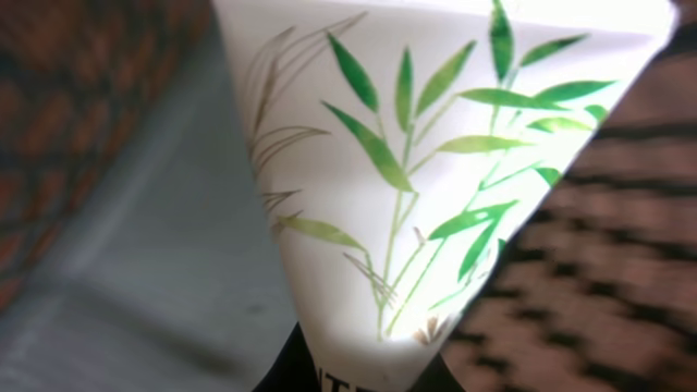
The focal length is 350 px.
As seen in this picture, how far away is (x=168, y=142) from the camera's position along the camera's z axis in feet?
0.642

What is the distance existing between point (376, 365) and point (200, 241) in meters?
0.172

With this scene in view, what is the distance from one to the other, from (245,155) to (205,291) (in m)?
0.087

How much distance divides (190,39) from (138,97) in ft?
0.124

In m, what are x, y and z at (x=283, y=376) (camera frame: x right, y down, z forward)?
(-0.012, 0.032, 0.062)

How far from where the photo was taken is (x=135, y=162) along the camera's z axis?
193 mm

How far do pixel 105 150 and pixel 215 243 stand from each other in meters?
0.075

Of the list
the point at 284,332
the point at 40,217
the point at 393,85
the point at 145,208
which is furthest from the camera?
the point at 284,332

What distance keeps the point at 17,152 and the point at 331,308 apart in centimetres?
14.1

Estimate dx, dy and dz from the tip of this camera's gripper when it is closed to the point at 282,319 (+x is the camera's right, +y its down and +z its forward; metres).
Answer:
(-0.042, 0.044, 0.128)

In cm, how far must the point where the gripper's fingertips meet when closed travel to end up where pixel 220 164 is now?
13.9

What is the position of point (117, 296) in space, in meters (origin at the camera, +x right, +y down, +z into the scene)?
(-0.139, 0.060, 0.210)

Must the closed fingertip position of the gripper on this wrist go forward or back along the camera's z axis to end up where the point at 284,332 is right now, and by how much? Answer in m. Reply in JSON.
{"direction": "forward", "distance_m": 0.130}

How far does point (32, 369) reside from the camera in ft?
0.697

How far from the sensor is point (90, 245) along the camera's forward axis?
20.0 centimetres

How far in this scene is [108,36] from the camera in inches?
5.20

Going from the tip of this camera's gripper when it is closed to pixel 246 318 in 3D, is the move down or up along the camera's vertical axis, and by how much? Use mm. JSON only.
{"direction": "down", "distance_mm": 42}

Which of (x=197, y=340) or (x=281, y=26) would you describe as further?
(x=197, y=340)

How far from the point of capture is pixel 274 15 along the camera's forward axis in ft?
0.288

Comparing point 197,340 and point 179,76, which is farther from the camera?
point 197,340

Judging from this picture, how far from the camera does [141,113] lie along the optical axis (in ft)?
0.591

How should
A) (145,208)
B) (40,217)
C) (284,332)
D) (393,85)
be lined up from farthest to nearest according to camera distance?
(284,332) > (145,208) > (40,217) > (393,85)

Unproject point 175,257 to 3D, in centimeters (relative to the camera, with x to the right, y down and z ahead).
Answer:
(-10.3, 3.6, 20.9)

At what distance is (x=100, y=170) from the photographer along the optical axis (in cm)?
18.2

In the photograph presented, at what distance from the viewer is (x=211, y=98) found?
19.5 cm

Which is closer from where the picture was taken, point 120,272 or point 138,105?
point 138,105

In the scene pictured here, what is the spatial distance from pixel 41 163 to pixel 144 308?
0.106 meters
